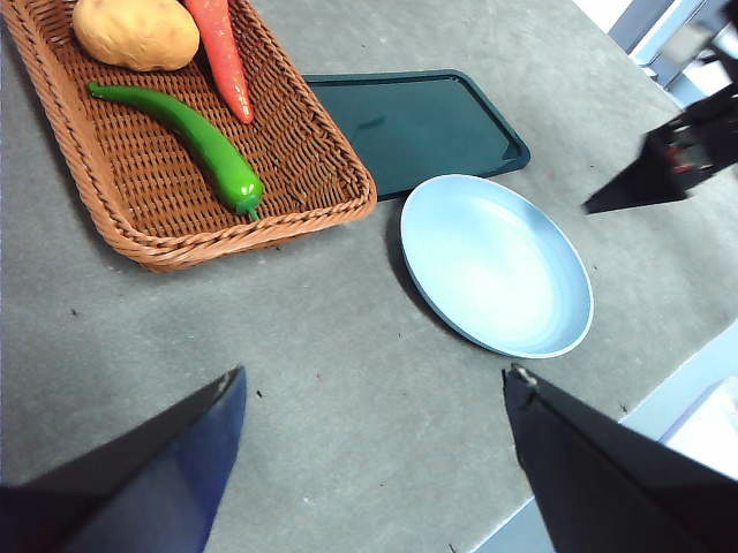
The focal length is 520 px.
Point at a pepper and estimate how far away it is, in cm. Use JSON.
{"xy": [190, 136], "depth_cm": 39.1}
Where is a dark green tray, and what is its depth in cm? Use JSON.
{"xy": [414, 123], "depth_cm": 57.0}
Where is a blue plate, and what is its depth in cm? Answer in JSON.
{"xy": [495, 264], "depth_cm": 49.7}
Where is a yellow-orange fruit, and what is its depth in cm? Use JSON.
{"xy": [136, 32], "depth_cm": 39.9}
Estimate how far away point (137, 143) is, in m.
0.397
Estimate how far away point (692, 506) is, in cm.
6.7
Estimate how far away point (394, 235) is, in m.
0.468
